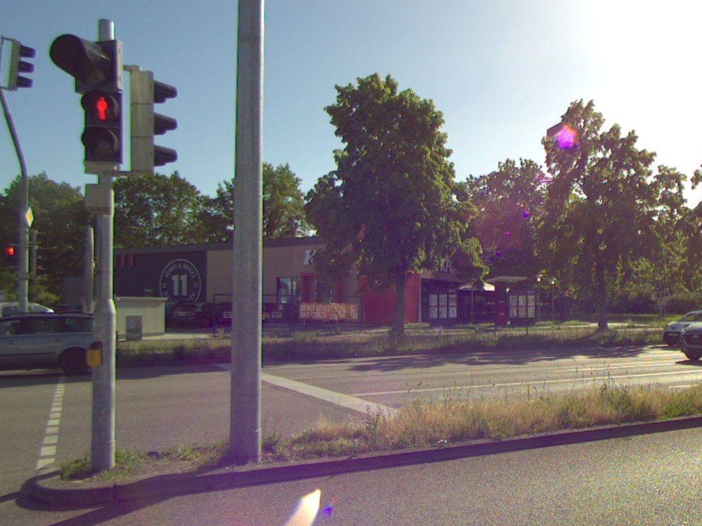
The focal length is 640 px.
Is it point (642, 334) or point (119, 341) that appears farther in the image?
point (642, 334)

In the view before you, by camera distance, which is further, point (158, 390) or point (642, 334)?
point (642, 334)

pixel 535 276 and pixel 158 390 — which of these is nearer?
pixel 158 390

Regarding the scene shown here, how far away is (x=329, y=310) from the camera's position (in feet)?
107

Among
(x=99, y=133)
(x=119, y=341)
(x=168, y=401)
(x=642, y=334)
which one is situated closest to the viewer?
(x=99, y=133)

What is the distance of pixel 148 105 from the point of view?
19.2ft

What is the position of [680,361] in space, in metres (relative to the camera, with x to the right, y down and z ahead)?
(8.23, 2.37, 14.92)

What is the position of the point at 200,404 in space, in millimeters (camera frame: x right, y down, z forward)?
(-2066, 1927, 9528)

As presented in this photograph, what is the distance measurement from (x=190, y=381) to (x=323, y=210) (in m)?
14.5

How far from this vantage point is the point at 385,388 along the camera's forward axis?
1095 cm

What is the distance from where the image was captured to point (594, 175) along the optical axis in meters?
32.5

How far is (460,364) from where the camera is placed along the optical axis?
1572 centimetres

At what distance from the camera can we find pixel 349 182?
2905cm

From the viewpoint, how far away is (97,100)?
5534mm

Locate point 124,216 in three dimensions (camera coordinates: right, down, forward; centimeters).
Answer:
(-2458, -485, 7739)

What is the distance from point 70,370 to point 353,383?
8262mm

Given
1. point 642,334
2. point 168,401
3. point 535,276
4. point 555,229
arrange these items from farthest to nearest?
1. point 535,276
2. point 555,229
3. point 642,334
4. point 168,401

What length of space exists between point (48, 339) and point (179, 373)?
12.4 ft

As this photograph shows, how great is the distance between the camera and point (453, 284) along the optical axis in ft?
131

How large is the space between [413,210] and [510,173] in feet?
126

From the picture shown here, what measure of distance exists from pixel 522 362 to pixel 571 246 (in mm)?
17464

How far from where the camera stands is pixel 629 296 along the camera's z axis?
2486 inches

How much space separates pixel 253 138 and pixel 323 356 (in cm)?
1498
